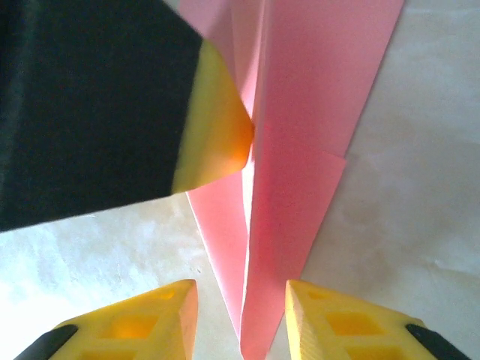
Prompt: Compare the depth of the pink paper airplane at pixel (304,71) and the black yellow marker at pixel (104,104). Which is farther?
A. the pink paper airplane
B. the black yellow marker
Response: A

